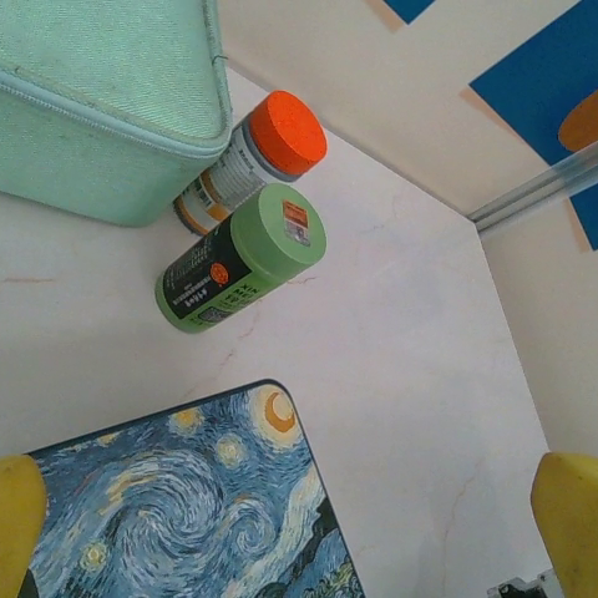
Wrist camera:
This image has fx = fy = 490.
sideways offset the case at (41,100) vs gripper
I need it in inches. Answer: Left by 4.2 inches
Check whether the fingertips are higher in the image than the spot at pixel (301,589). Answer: Yes
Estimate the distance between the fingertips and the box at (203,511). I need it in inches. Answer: Approx. 4.7 inches
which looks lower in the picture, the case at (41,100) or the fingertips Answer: The fingertips
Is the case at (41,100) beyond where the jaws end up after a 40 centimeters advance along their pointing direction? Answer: No
